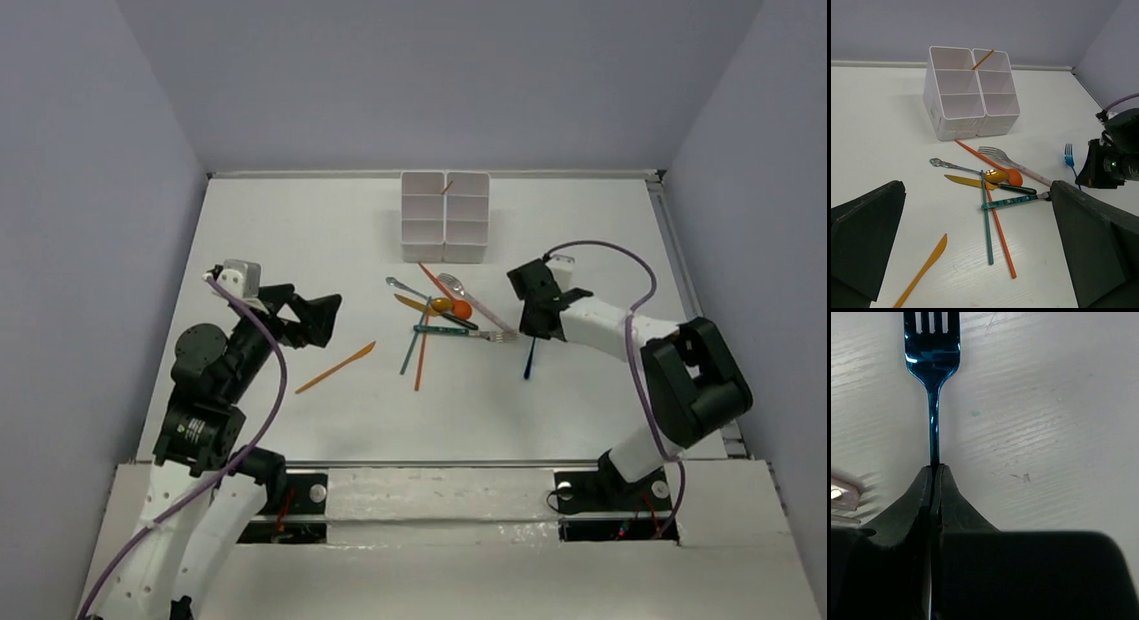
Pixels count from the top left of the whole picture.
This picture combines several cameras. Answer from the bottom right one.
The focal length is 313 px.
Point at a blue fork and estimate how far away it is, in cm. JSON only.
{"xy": [932, 352], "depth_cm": 13.5}
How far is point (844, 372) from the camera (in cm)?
14.7
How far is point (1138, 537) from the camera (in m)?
0.178
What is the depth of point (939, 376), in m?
0.138
